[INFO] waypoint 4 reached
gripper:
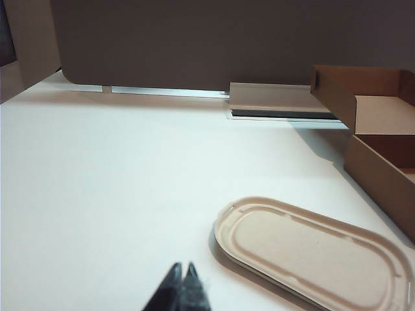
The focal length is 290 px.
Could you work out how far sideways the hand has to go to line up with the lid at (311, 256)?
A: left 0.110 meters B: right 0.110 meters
B: right 0.110 meters

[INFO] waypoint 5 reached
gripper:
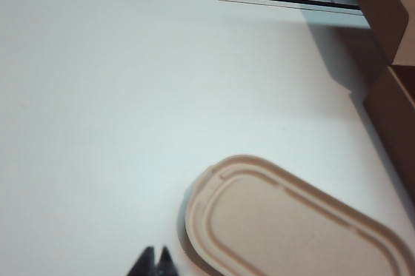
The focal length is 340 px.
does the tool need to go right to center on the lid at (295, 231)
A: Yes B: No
A: Yes

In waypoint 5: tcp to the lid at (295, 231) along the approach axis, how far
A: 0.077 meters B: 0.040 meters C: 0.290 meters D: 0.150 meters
D: 0.150 meters

